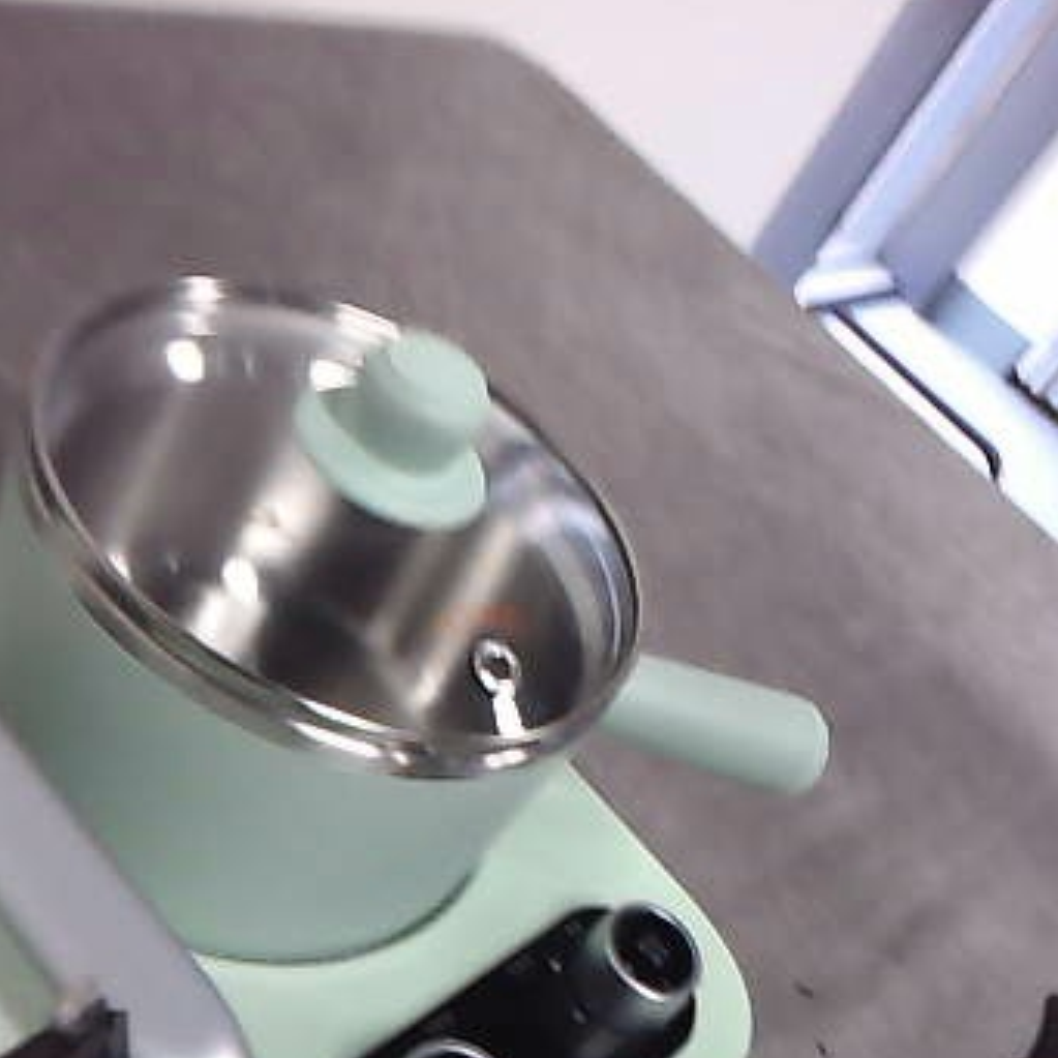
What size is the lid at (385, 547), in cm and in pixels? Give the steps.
Real span ≈ 15.5 cm
Edges: (32, 425), (633, 633)
Span in pixels = √((633 - 32)² + (633 - 425)²) = 636 px
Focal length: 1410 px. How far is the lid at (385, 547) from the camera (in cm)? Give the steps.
Distance = focal length · real span / span in pixels = 1410 · 15.5 / 636 = 34.4 cm
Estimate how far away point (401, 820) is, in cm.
32.2
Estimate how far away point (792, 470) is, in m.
0.806
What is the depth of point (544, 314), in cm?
78.0
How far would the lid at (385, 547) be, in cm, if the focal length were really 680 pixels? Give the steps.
Distance = focal length · real span / span in pixels = 680 · 15.5 / 636 = 16.6 cm
